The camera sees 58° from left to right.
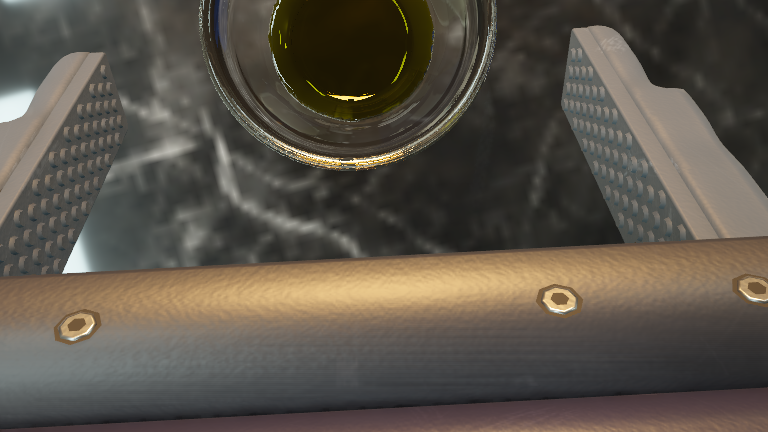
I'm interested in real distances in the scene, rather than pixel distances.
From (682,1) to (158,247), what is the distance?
0.177 meters

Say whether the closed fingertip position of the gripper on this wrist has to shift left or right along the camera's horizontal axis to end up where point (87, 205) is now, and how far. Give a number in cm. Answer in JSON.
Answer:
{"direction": "left", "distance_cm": 4.9}

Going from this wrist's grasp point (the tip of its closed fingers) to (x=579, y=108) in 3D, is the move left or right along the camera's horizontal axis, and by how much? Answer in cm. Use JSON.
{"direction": "right", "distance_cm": 5.2}

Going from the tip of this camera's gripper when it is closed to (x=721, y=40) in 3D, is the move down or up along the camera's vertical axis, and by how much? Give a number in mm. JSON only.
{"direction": "up", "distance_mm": 22}

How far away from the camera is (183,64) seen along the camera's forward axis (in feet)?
0.691

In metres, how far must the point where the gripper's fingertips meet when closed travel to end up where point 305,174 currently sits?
0.058

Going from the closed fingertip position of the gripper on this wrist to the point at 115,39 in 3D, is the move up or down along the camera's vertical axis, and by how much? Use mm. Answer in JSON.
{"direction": "up", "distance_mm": 22}

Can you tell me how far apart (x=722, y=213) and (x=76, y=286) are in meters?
0.087

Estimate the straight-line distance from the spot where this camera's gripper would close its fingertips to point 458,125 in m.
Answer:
0.062

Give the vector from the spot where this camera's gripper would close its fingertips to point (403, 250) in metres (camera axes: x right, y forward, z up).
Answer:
(0.016, 0.055, -0.042)

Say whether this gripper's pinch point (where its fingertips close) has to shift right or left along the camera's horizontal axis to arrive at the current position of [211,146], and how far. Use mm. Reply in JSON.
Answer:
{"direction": "left", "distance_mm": 43}

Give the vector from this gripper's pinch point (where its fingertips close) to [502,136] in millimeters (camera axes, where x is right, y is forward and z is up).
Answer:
(46, 53, -7)

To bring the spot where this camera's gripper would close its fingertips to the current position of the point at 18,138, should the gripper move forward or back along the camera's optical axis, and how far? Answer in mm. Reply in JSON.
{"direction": "back", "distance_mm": 36}

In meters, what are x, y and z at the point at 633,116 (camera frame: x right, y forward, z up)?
(0.045, 0.125, 0.018)

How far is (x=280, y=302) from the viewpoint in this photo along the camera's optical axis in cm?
7.4

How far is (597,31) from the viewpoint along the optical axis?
0.151 meters

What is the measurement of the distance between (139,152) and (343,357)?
0.164m

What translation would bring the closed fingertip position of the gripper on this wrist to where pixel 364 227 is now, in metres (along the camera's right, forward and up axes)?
(0.004, 0.054, -0.035)

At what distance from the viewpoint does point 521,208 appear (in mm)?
215

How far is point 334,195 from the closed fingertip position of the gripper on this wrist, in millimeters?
60
